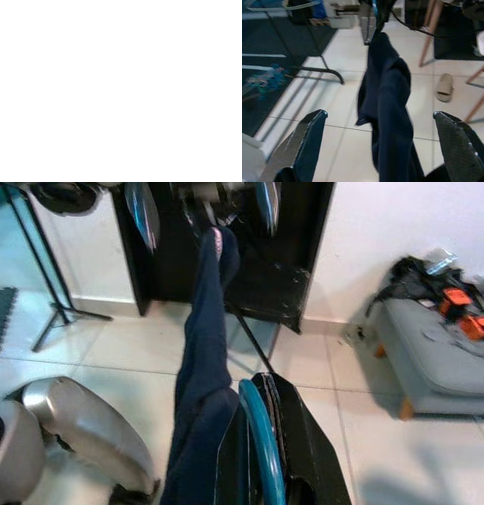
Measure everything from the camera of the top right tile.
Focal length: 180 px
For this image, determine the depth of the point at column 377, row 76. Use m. 0.312 metres
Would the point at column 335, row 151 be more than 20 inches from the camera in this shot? yes
